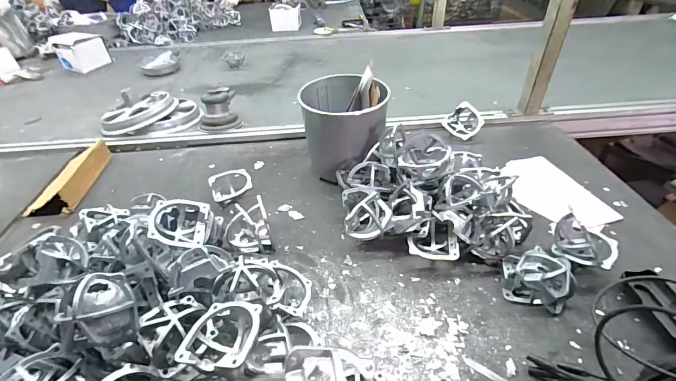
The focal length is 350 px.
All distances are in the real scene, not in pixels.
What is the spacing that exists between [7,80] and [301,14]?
129.4cm

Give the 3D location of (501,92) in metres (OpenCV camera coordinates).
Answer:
(0.514, -0.306, 1.095)

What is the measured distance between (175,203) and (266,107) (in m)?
0.68

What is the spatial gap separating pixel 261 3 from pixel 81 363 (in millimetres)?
2458

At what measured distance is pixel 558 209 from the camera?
26.49 inches

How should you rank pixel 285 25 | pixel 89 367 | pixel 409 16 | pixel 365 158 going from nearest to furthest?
pixel 89 367 → pixel 365 158 → pixel 285 25 → pixel 409 16

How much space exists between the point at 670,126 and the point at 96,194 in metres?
1.55

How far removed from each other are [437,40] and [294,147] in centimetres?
96.7

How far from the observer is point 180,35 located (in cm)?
168.0

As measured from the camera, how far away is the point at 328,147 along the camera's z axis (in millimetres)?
714

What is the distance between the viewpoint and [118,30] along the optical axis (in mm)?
1666

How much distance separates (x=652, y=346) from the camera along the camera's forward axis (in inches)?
17.90

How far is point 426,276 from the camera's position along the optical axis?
0.56m

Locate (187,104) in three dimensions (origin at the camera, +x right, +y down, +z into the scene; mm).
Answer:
(-447, -254, 1034)

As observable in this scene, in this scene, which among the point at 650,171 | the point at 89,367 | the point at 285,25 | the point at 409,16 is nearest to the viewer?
the point at 89,367

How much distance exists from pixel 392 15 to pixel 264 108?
183.3 cm

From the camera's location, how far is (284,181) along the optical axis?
778 millimetres

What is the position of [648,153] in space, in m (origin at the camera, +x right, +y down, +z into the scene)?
(1.254, -0.151, 1.411)

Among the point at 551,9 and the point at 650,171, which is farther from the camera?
the point at 650,171

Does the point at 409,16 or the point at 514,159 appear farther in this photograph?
the point at 409,16

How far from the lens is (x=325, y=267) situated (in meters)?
0.58

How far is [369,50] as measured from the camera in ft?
4.75

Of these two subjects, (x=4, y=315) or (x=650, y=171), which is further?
(x=650, y=171)
